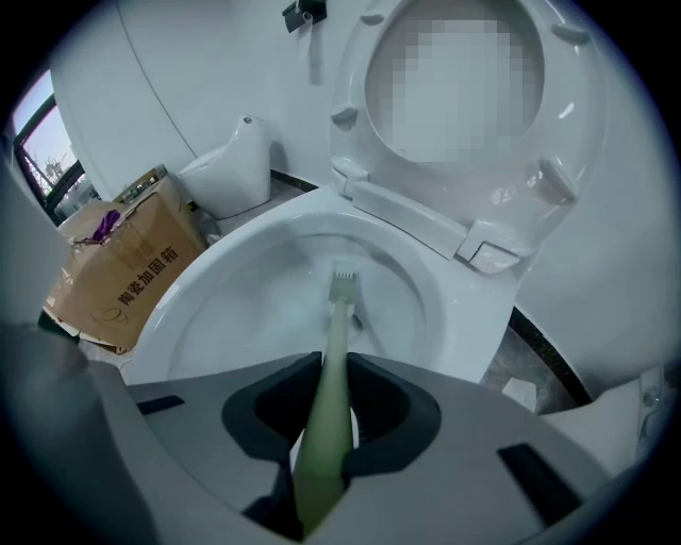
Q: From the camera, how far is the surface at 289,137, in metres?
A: 0.880m
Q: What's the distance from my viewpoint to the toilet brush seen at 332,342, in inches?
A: 4.7in
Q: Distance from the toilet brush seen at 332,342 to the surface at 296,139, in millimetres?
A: 1224mm
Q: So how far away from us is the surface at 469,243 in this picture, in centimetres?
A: 15.1cm
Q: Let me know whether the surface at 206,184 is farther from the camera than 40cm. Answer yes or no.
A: Yes
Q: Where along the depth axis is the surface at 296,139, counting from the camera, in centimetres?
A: 85.5cm
